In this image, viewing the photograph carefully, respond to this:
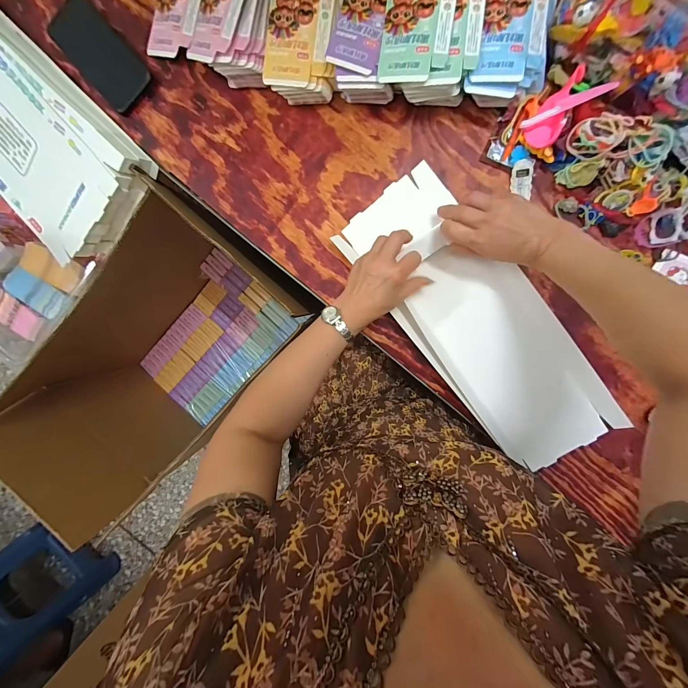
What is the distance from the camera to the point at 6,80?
1.416ft

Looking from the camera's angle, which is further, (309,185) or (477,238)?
(309,185)

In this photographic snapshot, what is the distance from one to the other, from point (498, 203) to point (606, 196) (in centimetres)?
19.1

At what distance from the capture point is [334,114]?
44.9 centimetres

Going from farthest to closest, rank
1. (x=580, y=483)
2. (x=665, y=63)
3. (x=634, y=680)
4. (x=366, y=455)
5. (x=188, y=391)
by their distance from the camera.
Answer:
1. (x=188, y=391)
2. (x=580, y=483)
3. (x=665, y=63)
4. (x=366, y=455)
5. (x=634, y=680)

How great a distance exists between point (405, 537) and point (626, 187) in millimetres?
529

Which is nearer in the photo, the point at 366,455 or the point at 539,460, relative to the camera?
the point at 366,455

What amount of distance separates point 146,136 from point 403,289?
0.464 m

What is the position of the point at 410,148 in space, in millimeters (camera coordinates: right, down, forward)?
(96, -285, 445)

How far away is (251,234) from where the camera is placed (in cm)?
47.3

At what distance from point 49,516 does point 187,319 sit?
0.563m

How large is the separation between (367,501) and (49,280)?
2.392 feet

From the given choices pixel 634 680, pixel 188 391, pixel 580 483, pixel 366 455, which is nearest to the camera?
pixel 634 680

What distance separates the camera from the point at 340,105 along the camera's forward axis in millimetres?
447

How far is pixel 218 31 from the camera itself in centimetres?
40.8

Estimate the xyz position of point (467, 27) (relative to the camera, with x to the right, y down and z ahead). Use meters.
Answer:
(0.151, -0.389, 0.376)

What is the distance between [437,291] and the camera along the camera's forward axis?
17.91 inches

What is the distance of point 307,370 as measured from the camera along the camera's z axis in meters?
0.367

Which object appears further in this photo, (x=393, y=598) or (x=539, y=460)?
(x=539, y=460)

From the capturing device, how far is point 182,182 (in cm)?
47.9

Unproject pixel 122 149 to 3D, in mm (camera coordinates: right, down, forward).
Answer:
(-319, -281, 442)

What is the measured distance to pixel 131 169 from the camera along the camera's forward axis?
1.467 ft

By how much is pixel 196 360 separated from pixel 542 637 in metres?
0.996
